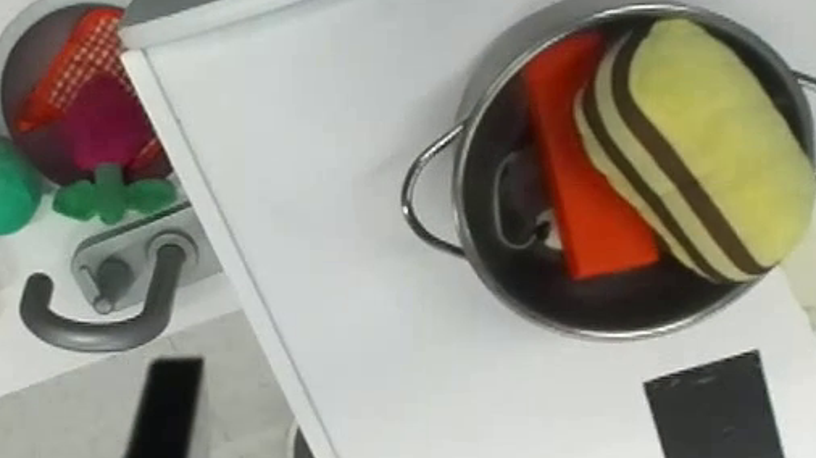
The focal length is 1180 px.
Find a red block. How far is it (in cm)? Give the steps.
Position in the image: (581, 200)
Edge pixels: (555, 44), (617, 273)
Size in pixels = sqrt((617 - 555)^2 + (273 - 44)^2) = 237 px
True size ≈ 8.5 cm
Distance = focal length * true size / size in pixels = 1180 * 8.5 / 237 = 42.3 cm
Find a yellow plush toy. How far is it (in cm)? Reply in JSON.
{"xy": [720, 145], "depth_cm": 37.5}
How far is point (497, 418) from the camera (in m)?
0.518
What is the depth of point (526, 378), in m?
0.509
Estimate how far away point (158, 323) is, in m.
0.795
